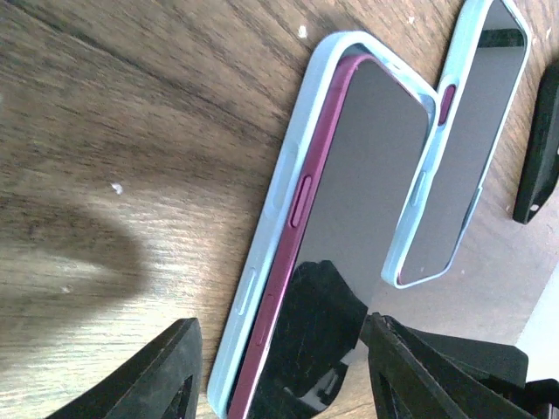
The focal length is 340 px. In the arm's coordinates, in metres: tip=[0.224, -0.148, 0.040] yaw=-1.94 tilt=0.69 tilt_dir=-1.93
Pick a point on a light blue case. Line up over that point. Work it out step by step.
Light blue case: at (325, 58)
Spot straight below the gripper: (220, 279)
Error right in the image ~ 0.037 m
Error up in the image ~ 0.070 m
Image right, in the arm's axes = (cos(yaw), sin(yaw)) = (cos(-1.94), sin(-1.94)) = (-0.361, -0.933)
Image up, in the arm's axes = (-sin(yaw), cos(yaw)) = (0.933, -0.361)
Move = error right * image right + error up * image up = 0.037 * (-0.361, -0.933) + 0.070 * (0.933, -0.361) = (0.052, -0.060) m
New position = tip + move = (0.224, -0.148) + (0.052, -0.060) = (0.276, -0.208) m
Length of the move = sqrt(0.052**2 + (-0.060)**2) = 0.079 m
Already lined up (within 0.02 m)? 0.079 >= 0.02, so no
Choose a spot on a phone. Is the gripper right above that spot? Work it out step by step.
Phone: at (480, 78)
Spot straight below the gripper: (220, 279)
Error right in the image ~ 0.147 m
Error up in the image ~ 0.060 m
Image right, in the arm's axes = (cos(yaw), sin(yaw)) = (cos(-1.94), sin(-1.94)) = (-0.361, -0.933)
Image up, in the arm's axes = (-sin(yaw), cos(yaw)) = (0.933, -0.361)
Move = error right * image right + error up * image up = 0.147 * (-0.361, -0.933) + 0.060 * (0.933, -0.361) = (0.003, -0.159) m
New position = tip + move = (0.224, -0.148) + (0.003, -0.159) = (0.227, -0.307) m
Length of the move = sqrt(0.003**2 + (-0.159)**2) = 0.159 m
Lined up (within 0.02 m)? 0.159 >= 0.02, so no
